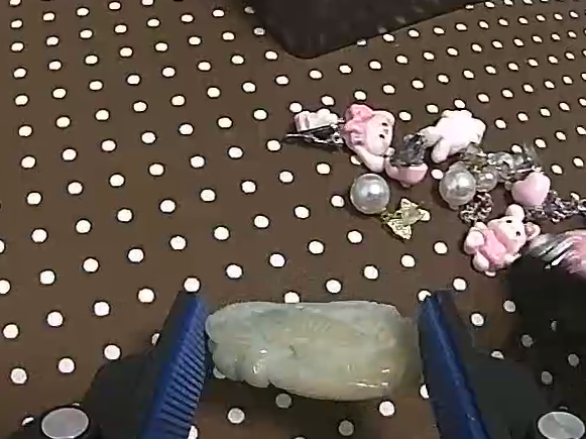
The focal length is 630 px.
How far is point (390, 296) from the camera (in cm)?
16.4
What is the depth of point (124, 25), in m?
0.202
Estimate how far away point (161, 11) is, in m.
0.210
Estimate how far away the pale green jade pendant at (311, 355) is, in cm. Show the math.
Real span: about 1.9 cm
Opposite edges: (310, 398), (314, 303)
Span in pixels = sqrt((314 - 310)^2 + (398 - 303)^2) = 95 px
Distance = focal length * real span / span in pixels = 630 * 1.9 / 95 = 12.6 cm
